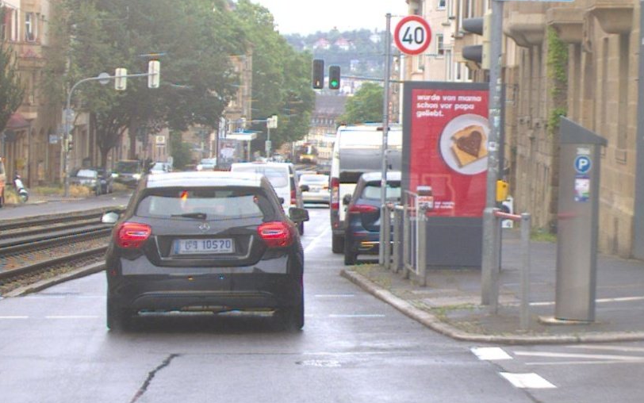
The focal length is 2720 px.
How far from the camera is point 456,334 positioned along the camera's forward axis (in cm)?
2314

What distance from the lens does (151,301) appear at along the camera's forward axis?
23487 millimetres

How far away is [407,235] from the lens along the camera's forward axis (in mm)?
39834

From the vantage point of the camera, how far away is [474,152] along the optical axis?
36983 millimetres

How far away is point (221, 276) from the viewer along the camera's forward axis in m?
23.4

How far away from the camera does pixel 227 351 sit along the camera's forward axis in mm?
21038

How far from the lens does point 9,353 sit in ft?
68.3

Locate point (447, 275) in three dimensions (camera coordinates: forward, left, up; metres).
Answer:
(31.04, -1.44, -0.85)

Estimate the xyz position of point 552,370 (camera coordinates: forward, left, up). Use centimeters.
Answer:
(1950, -165, -120)

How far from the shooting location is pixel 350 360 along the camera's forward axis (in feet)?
67.4

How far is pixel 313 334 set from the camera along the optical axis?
76.2 feet

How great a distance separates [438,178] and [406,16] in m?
3.59

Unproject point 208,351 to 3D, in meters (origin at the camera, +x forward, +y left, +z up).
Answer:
(21.00, 0.87, -1.16)
